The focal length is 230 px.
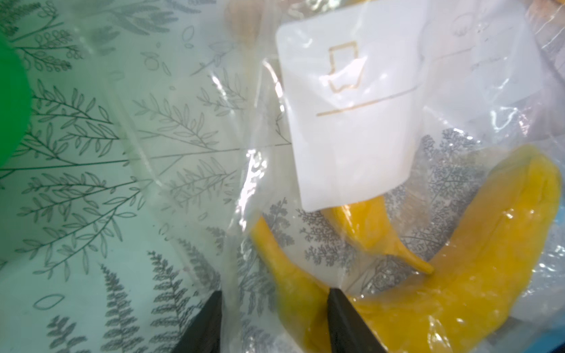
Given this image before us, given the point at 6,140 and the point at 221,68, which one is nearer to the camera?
the point at 6,140

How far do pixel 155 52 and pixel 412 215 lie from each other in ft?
0.532

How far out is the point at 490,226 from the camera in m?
0.137

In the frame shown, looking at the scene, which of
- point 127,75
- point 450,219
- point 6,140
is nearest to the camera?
point 6,140

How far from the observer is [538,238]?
132 mm

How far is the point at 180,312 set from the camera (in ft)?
0.324

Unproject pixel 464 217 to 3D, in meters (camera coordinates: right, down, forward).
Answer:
(0.115, 0.024, 0.150)

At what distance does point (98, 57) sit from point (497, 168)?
0.242 meters

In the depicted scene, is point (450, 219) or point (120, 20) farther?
point (450, 219)

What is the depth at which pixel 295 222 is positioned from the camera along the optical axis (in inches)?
4.68

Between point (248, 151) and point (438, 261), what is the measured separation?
4.81 inches

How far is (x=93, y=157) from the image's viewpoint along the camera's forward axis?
94 millimetres

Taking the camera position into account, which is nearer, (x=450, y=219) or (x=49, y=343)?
(x=49, y=343)

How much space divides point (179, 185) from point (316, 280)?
0.075 meters

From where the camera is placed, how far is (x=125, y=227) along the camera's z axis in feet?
0.312

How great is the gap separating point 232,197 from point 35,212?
0.077 m

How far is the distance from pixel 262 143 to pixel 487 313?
0.435 feet

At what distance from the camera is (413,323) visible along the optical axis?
10.8cm

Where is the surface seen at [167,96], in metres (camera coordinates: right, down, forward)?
(-0.055, -0.036, 0.105)

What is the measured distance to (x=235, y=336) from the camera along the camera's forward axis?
10.5 centimetres

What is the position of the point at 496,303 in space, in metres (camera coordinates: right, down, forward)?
(0.103, 0.058, 0.116)

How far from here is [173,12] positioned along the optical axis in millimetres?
110

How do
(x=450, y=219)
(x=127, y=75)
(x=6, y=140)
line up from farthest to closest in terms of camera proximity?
(x=450, y=219) → (x=127, y=75) → (x=6, y=140)
